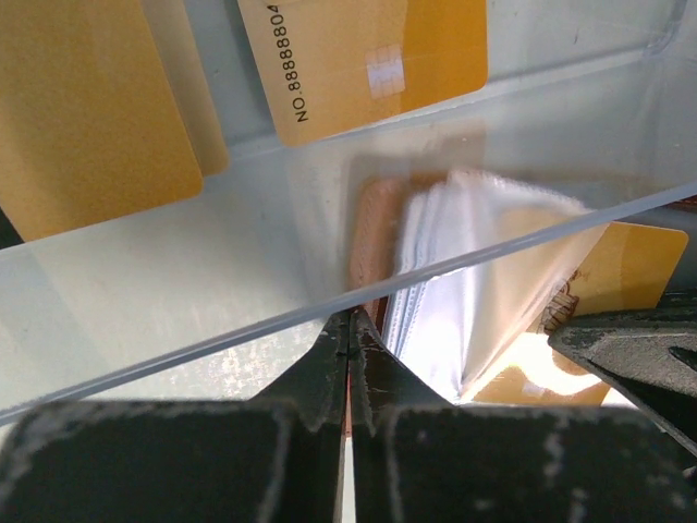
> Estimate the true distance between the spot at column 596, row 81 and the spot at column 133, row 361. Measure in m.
about 0.154 metres
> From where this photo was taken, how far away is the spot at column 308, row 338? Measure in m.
about 0.150 metres
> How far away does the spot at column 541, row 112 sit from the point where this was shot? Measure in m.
about 0.132 metres
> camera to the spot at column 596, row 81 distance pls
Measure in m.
about 0.132 metres
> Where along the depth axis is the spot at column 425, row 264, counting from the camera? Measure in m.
about 0.137 metres
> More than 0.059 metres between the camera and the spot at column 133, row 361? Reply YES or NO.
YES
